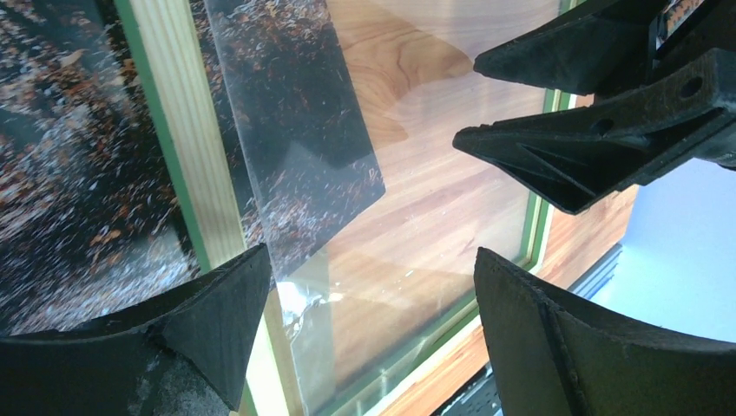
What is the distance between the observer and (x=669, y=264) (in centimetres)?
69.0

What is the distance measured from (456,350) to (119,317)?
36.9 cm

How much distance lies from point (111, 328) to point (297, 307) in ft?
0.502

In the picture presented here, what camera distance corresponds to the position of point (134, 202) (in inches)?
5.50

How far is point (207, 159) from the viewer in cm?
13.3

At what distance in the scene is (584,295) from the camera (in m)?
0.669

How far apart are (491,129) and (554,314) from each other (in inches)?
5.12

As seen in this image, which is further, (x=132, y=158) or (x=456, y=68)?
(x=456, y=68)

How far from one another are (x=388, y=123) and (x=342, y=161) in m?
0.041

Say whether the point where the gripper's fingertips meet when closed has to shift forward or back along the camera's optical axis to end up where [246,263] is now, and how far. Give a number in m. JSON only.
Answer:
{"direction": "back", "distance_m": 0.029}

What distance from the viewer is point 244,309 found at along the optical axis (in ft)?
0.391

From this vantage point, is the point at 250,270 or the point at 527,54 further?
the point at 527,54

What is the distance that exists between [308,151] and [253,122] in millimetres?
33

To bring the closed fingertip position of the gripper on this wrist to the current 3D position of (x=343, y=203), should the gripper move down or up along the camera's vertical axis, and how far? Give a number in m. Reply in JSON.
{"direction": "up", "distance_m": 0.022}

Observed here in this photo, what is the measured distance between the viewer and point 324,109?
186mm

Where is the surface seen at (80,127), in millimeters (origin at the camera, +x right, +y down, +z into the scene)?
(-97, -28, 122)

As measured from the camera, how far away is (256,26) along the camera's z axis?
0.495 feet

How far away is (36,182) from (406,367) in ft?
0.924

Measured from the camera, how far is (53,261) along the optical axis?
0.127 m

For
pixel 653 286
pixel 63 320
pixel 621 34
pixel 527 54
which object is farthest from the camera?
pixel 653 286

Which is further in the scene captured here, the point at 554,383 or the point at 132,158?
the point at 132,158

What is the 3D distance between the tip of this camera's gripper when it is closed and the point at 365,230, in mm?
93

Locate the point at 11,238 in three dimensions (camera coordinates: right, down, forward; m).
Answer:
(-0.116, 0.009, 0.119)

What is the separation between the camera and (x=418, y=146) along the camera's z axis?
0.822 ft

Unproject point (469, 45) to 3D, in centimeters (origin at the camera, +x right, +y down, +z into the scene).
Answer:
(6.3, -11.1, 24.9)

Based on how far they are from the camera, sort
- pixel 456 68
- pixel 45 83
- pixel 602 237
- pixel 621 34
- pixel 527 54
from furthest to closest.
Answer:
pixel 602 237
pixel 456 68
pixel 527 54
pixel 621 34
pixel 45 83

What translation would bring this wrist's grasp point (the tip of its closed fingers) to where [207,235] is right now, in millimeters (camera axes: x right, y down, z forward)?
(-67, -8, 2)
